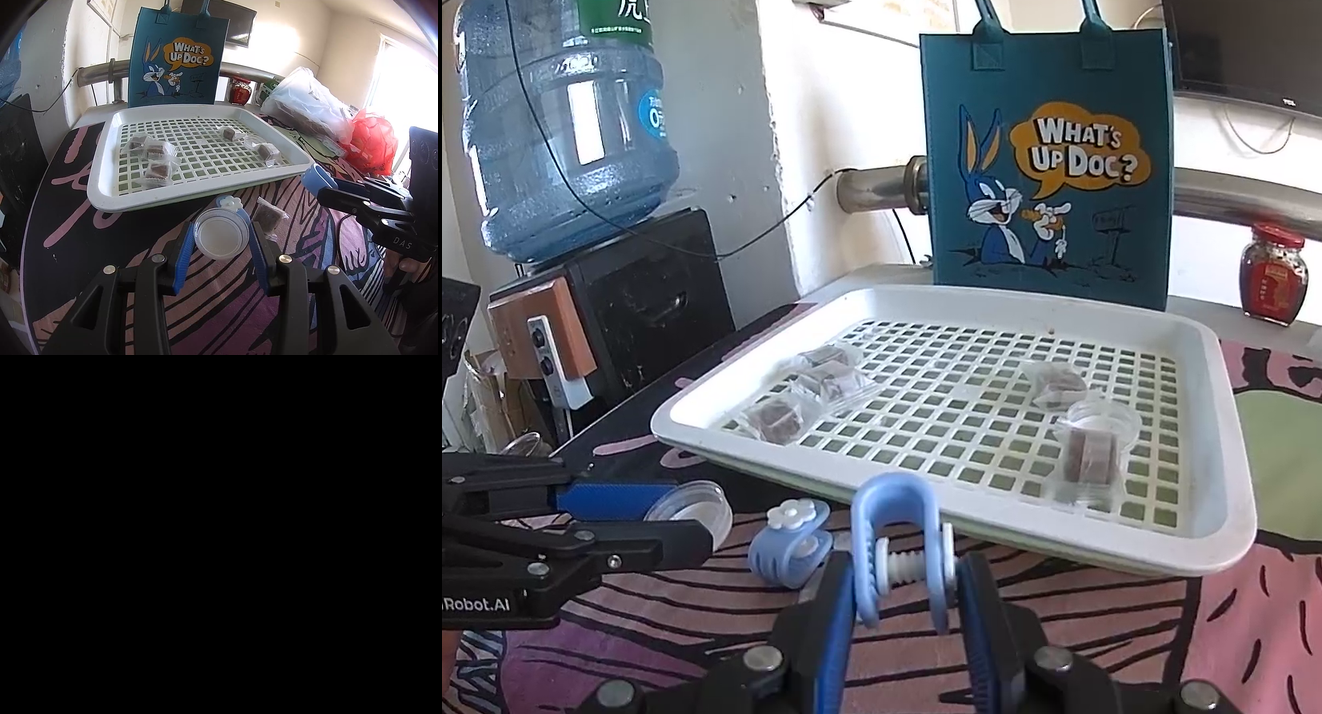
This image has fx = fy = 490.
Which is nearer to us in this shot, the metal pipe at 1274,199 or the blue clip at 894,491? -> the blue clip
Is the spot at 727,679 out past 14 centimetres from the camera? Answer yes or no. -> no
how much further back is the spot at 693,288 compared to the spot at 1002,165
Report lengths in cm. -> 9.1 centimetres
